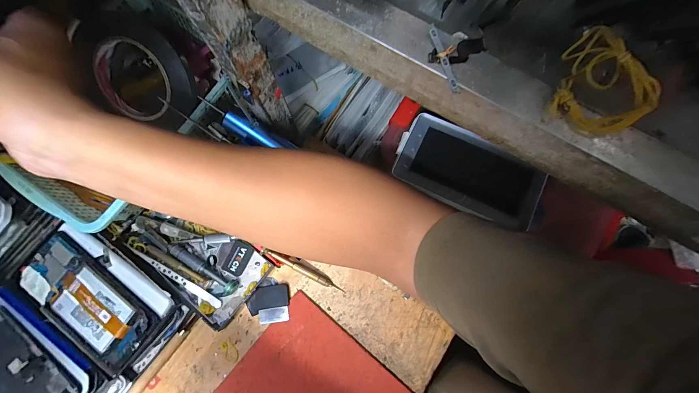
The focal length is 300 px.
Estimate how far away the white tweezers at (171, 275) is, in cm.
35.8
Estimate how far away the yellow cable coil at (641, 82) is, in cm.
15.2
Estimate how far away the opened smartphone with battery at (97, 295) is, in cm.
33.6
